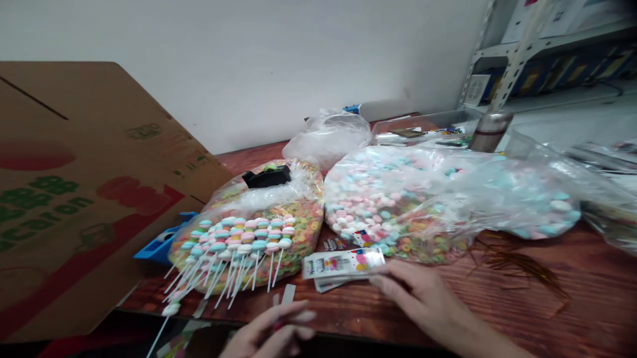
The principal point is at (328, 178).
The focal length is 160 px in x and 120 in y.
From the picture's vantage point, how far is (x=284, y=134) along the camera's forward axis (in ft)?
4.002

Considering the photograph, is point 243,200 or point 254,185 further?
point 254,185

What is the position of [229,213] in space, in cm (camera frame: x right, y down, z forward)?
(-29.6, 14.0, 46.7)

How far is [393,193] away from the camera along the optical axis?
0.413 meters

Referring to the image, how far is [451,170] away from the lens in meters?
0.410

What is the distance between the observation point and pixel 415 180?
1.307ft

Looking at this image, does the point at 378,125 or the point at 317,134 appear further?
the point at 378,125

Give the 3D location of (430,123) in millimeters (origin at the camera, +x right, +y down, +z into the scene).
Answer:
(500, -356, 764)

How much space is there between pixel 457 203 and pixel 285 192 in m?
0.427

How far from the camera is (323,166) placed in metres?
0.607

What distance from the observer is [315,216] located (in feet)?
1.295

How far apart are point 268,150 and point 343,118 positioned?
0.695 m

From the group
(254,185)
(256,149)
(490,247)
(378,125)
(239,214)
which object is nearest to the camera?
(490,247)

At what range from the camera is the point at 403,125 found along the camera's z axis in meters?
0.786

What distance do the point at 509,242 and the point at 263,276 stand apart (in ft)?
1.730

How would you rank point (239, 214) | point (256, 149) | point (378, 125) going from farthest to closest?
1. point (256, 149)
2. point (378, 125)
3. point (239, 214)

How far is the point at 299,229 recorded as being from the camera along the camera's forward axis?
389 millimetres

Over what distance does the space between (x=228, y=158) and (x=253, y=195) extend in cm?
95.8

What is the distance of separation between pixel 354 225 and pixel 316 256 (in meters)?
0.126

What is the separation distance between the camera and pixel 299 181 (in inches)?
18.60

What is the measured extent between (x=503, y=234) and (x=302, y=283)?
46.4 cm

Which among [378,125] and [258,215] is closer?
[258,215]

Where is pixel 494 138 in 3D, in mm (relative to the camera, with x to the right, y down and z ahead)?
(470, -148, 440)
